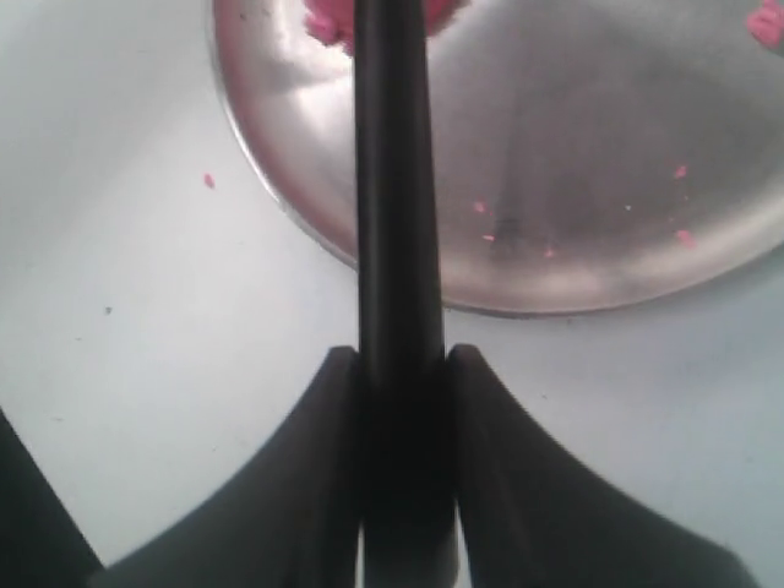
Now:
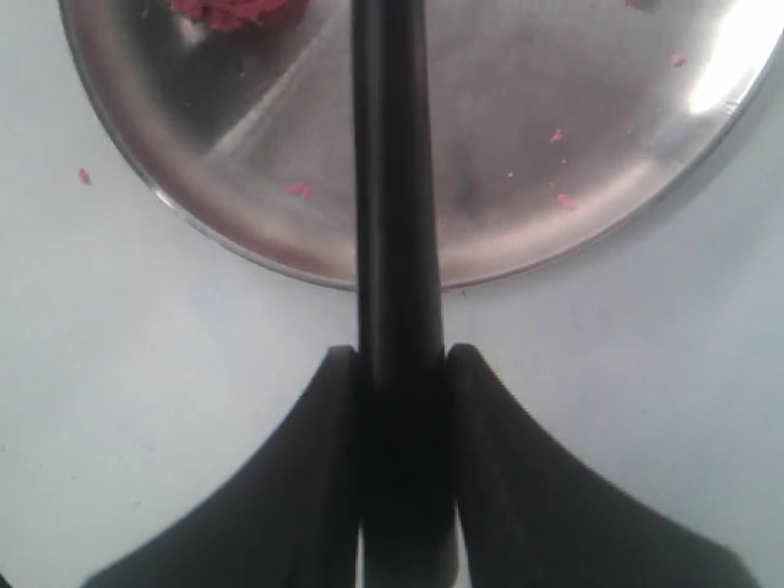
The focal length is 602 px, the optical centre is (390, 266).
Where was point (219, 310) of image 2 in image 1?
[322, 313]
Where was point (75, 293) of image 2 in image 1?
[191, 284]
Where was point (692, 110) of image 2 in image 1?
out of view
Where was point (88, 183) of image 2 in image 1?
[212, 187]
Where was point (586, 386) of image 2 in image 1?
[688, 431]
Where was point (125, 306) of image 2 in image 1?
[235, 301]
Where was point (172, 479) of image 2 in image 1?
hidden
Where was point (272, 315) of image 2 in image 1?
hidden
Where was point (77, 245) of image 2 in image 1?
[198, 239]
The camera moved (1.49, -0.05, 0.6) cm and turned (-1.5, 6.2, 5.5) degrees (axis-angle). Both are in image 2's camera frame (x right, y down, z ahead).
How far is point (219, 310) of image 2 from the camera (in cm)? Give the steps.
Same point in image 1: (322, 313)
Lens distortion: small
Corrected for the turn = (322, 313) rotated by (1.5, -6.2, -5.5) degrees = (259, 307)
Parallax in x = 259 - 219 = 40 px
Pixels from centre = 259 - 390 = -131 px
Depth = (focal length · move right - pixels from centre · move ahead) / parallax = (602 · 1.49 - (-131) · 0.6) / 40 = (896.98 - (-78.6)) / 40 = 975.58 / 40 = 24.4 cm
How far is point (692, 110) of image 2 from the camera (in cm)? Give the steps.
Same point in image 1: out of view, so can't triangulate
Estimated depth ≈ 20.6 cm
